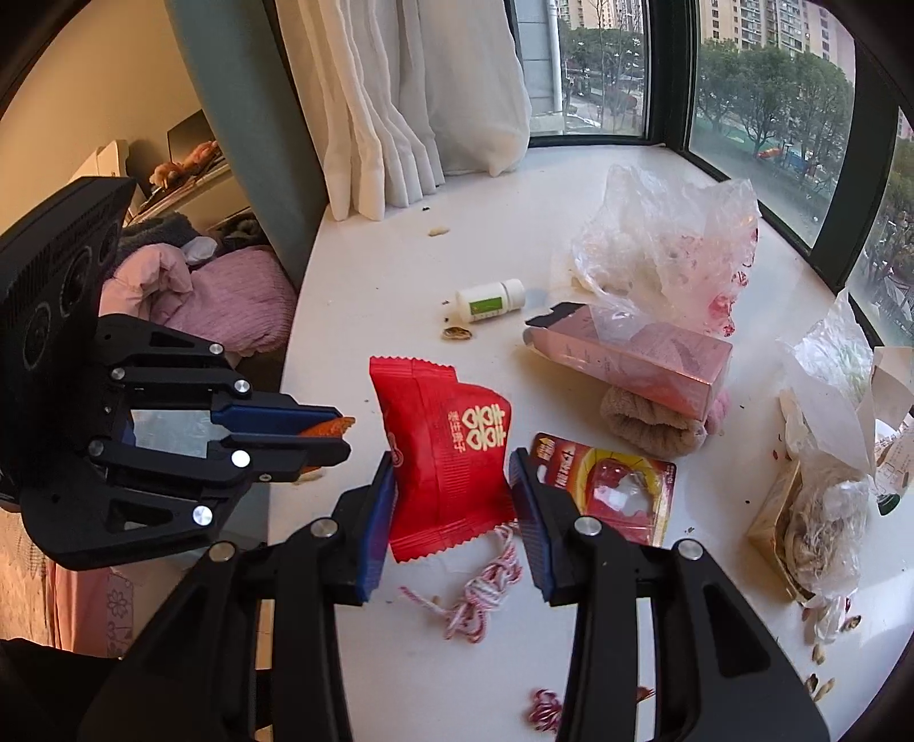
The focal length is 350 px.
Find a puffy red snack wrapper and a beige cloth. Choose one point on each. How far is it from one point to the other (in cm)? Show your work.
Puffy red snack wrapper: pixel (452, 451), depth ≈ 10.2 cm
Beige cloth: pixel (652, 423), depth ≈ 21.4 cm
Difference across the image ≈ 13.9 cm
Depth difference = 21.4 − 10.2 = 11.2 cm
Distance = √(difference across the image² + depth difference²) = √(13.9² + 11.2²) = 17.9 cm
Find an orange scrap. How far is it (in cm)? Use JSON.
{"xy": [335, 427], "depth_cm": 14.8}
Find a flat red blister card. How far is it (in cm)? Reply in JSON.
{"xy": [606, 486], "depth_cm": 22.8}
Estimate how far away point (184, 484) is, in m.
0.091
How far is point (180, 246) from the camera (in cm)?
50.5
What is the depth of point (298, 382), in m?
0.330
